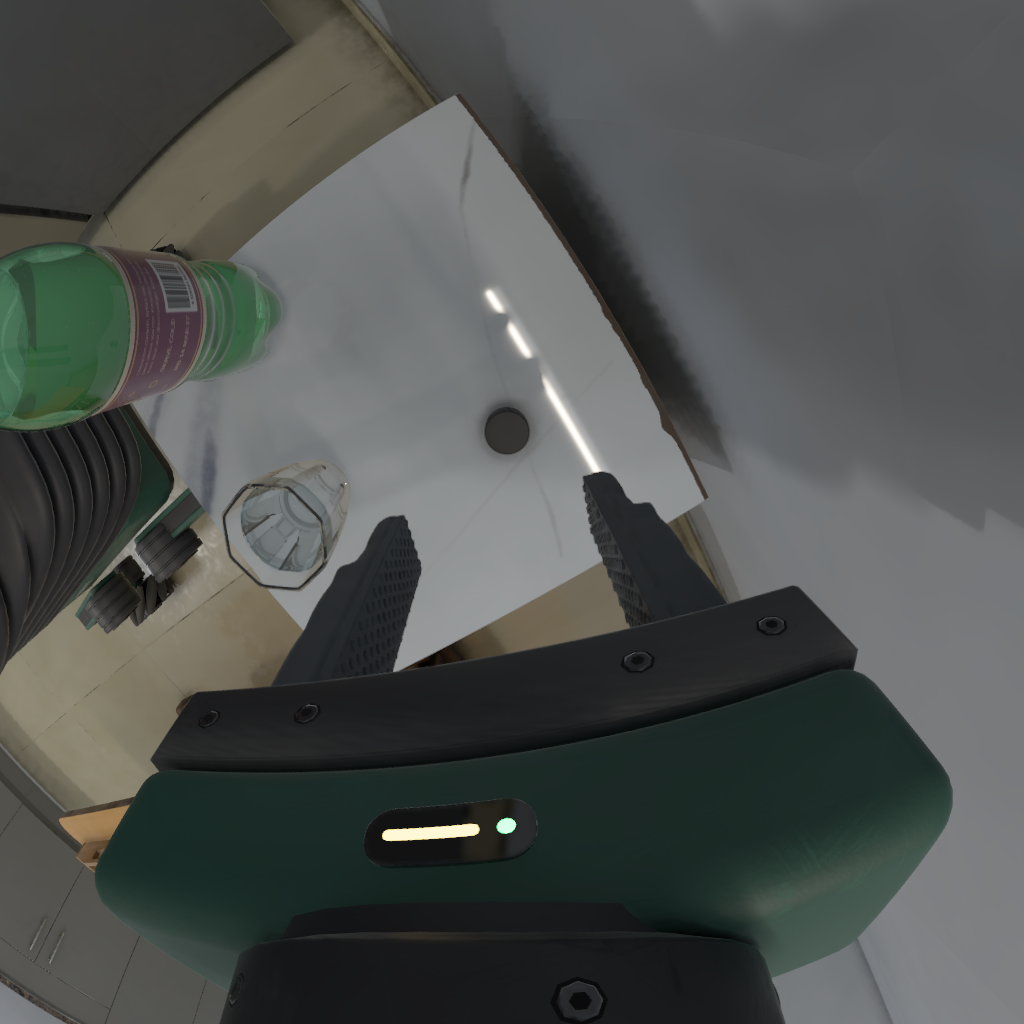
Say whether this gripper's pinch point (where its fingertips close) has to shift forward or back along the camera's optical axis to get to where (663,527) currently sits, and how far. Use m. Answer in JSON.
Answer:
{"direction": "back", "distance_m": 0.060}

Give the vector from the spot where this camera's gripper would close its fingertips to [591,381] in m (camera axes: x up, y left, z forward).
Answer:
(0.095, -0.060, 0.153)

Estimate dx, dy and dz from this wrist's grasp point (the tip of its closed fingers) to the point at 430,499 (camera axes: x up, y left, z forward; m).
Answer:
(0.014, 0.055, 0.182)

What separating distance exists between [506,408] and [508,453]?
3.1 centimetres

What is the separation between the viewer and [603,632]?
93.6cm

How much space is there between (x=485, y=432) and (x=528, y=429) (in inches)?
1.14

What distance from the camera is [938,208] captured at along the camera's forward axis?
7.0 cm

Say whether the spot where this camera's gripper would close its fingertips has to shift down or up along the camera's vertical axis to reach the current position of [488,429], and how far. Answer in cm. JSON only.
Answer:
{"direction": "up", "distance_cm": 6.0}

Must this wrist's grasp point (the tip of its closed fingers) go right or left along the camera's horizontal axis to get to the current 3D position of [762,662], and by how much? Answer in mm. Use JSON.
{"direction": "right", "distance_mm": 38}

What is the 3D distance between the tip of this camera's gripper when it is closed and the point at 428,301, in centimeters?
20.3

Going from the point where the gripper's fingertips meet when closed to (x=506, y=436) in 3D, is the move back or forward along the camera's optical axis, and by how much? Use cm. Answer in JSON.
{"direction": "forward", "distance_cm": 15.0}

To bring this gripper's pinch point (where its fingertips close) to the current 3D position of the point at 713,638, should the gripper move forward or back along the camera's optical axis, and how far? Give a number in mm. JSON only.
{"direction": "back", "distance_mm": 119}

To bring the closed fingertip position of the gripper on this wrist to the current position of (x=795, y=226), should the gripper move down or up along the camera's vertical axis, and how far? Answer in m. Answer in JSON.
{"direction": "up", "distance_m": 0.100}

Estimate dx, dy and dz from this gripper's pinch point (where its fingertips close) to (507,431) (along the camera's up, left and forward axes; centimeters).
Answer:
(5.8, -0.2, 14.8)

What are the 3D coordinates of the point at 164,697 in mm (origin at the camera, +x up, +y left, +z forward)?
(-471, 883, 1005)

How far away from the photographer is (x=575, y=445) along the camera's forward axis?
355 mm

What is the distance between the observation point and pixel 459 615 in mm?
404

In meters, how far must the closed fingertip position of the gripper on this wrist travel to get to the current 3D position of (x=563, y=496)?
0.189

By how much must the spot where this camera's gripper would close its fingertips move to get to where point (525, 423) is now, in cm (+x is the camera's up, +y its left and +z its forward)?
(6.4, -1.4, 14.7)

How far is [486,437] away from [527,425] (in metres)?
0.029
